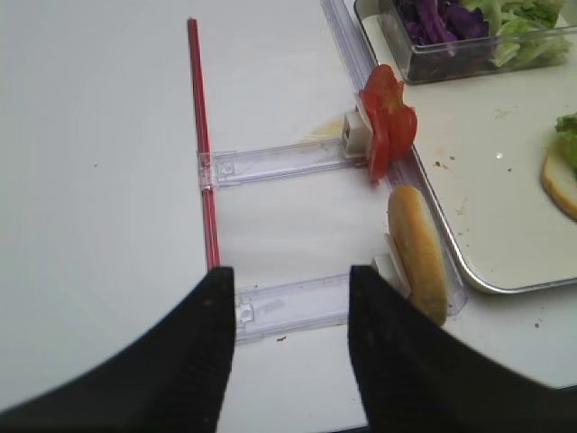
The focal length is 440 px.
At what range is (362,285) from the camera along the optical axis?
0.103 m

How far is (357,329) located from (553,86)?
0.449m

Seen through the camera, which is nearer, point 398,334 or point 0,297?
point 398,334

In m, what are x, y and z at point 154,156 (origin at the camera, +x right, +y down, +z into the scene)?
(-0.127, -0.037, 0.416)

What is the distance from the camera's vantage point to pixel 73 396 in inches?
2.40

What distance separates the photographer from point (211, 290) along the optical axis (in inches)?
3.94

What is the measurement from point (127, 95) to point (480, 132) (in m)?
0.354

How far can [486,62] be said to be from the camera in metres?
0.450

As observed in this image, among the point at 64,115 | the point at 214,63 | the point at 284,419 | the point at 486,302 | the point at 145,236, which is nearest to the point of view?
the point at 284,419

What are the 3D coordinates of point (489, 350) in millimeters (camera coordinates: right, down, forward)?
(142, 109, 314)

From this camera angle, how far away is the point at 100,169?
1.344 feet

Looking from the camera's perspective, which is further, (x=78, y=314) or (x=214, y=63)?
(x=214, y=63)

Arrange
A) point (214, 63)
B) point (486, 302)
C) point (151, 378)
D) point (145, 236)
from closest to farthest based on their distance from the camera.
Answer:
point (151, 378)
point (486, 302)
point (145, 236)
point (214, 63)

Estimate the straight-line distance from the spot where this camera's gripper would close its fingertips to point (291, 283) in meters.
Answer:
0.227

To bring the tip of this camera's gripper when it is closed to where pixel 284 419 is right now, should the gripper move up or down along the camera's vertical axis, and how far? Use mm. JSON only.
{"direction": "down", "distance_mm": 119}

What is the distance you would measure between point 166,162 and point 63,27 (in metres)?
0.253

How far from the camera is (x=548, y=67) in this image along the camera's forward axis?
1.529ft

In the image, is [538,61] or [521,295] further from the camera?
[538,61]

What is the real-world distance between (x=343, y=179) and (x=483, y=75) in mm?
199

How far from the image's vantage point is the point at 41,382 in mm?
310

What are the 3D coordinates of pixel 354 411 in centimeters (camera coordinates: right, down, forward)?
(4.3, 14.3, 29.6)

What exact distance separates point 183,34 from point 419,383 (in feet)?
1.695

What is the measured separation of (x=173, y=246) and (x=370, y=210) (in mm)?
168

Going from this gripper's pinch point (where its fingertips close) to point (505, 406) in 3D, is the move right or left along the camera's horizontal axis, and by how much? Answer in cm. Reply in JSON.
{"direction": "right", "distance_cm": 2.6}

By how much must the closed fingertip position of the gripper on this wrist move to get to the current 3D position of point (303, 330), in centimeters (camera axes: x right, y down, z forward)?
(0.9, 7.1, 20.4)

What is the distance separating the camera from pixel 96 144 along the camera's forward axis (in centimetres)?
42.6

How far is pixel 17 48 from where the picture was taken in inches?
20.02
